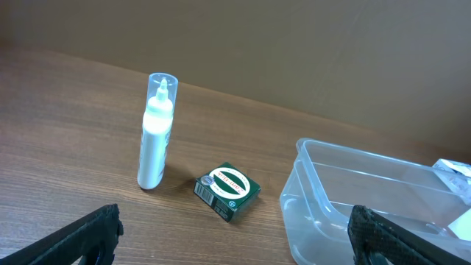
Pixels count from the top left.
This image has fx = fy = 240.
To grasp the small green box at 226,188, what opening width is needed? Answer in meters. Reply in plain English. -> I'd put it at 0.066 m.
